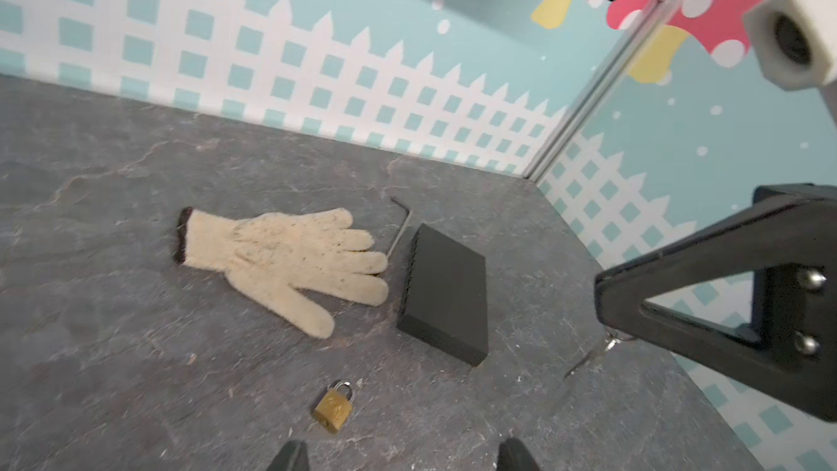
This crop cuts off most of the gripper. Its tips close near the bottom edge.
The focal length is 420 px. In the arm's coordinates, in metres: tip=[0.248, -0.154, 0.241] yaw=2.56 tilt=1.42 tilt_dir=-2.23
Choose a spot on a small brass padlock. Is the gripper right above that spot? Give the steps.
Small brass padlock: at (334, 406)
Where the gripper would land: below the image
Offset right in the image: about 0.050 m
Offset up in the image: about 0.149 m
Image right, in the arm's axes = (cos(yaw), sin(yaw)) = (cos(2.56), sin(2.56)) = (-0.836, 0.549)
Image up, in the arm's axes = (-sin(yaw), cos(yaw)) = (-0.549, -0.836)
Move = offset right * image right + offset up * image up = 0.050 * (-0.836, 0.549) + 0.149 * (-0.549, -0.836) = (-0.124, -0.097) m
New position = tip + move = (0.248, -0.154) + (-0.124, -0.097) = (0.124, -0.251) m
Length of the move = sqrt((-0.124)^2 + (-0.097)^2) = 0.157 m
Lined up (within 0.02 m)? 0.157 >= 0.02, so no
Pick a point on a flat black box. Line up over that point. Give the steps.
Flat black box: at (444, 295)
Where the gripper would land: below the image
Offset right in the image: about 0.159 m
Offset up in the image: about 0.296 m
Image right, in the arm's axes = (cos(yaw), sin(yaw)) = (cos(2.56), sin(2.56)) = (-0.836, 0.549)
Image up, in the arm's axes = (-sin(yaw), cos(yaw)) = (-0.549, -0.836)
Move = offset right * image right + offset up * image up = 0.159 * (-0.836, 0.549) + 0.296 * (-0.549, -0.836) = (-0.295, -0.160) m
New position = tip + move = (0.248, -0.154) + (-0.295, -0.160) = (-0.047, -0.314) m
Length of the move = sqrt((-0.295)^2 + (-0.160)^2) = 0.336 m
Lined up before the move (within 0.02 m)? 0.336 >= 0.02, so no
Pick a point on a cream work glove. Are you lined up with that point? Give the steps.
Cream work glove: at (292, 258)
Where the gripper would land: below the image
Offset right in the image: about -0.013 m
Offset up in the image: about 0.289 m
Image right, in the arm's axes = (cos(yaw), sin(yaw)) = (cos(2.56), sin(2.56)) = (-0.836, 0.549)
Image up, in the arm's axes = (-sin(yaw), cos(yaw)) = (-0.549, -0.836)
Move = offset right * image right + offset up * image up = -0.013 * (-0.836, 0.549) + 0.289 * (-0.549, -0.836) = (-0.148, -0.249) m
New position = tip + move = (0.248, -0.154) + (-0.148, -0.249) = (0.100, -0.403) m
Length of the move = sqrt((-0.148)^2 + (-0.249)^2) = 0.290 m
Lined up (within 0.02 m)? 0.290 >= 0.02, so no
